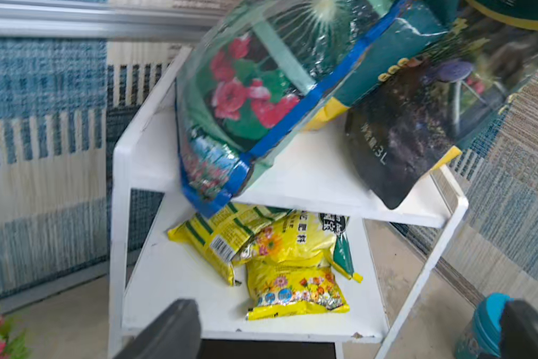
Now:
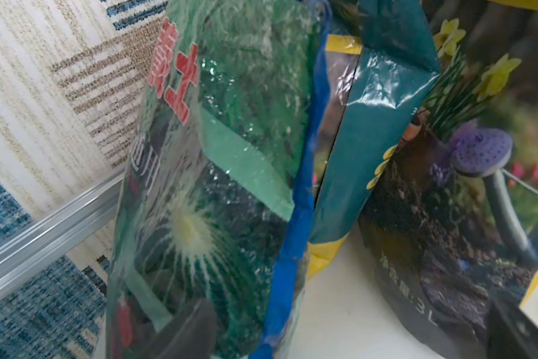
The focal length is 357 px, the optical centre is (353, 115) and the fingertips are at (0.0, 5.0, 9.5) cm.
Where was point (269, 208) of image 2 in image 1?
[374, 9]
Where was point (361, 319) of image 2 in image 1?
[328, 165]
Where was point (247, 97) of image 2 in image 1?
out of view
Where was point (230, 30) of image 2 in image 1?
out of view
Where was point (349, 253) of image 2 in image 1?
[334, 129]
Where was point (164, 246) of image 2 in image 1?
[300, 11]
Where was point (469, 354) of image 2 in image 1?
[393, 187]
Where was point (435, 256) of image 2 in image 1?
[404, 120]
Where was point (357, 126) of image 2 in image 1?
[397, 30]
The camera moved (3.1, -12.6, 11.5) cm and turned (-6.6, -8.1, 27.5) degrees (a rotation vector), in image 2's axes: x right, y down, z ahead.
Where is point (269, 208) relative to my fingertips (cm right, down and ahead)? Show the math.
Same point in image 1: (374, 9)
Lens distortion: small
Without the rotation = (374, 9) rotated by (6.6, 8.1, -27.5) degrees = (361, -47)
Parallax in y = -47 - 208 = -255 px
Pixels from centre = -47 - 115 = -162 px
Depth = (focal length * move down - pixels from centre * move ahead) / parallax = (357 * (-12.6) - (-162) * 11.5) / (-255) = (-4498.2 - (-1863)) / (-255) = -2635.2 / (-255) = 10.3 cm
Right of the camera = (x - centre x) * depth / focal length = (269 - 353) * 10.3 / 357 = -2.4 cm
Down from the camera = (y - centre y) * depth / focal length = (208 - 115) * 10.3 / 357 = 2.7 cm
From the fingertips = (right, down, depth) - fingertips = (-2.4, 2.7, 10.3) - (0.0, 5.0, 9.5) = (-2.4, -2.3, 0.8) cm
Between the fingers? no
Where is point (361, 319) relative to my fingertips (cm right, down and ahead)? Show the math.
Same point in image 1: (328, 165)
Lens distortion: small
Without the rotation = (328, 165) rotated by (6.6, 8.1, -27.5) degrees = (393, 119)
Parallax in y = 119 - 319 = -200 px
Pixels from centre = 119 - 115 = 4 px
Depth = (focal length * move down - pixels from centre * move ahead) / parallax = (357 * (-12.6) - 4 * 11.5) / (-200) = (-4498.2 - 46) / (-200) = -4544.2 / (-200) = 22.7 cm
Right of the camera ~ 0.5 cm
Down from the camera ~ 12.1 cm
From the fingertips = (right, down, depth) - fingertips = (0.5, 12.1, 22.7) - (0.0, 5.0, 9.5) = (0.5, 7.1, 13.2) cm
Between the fingers? no
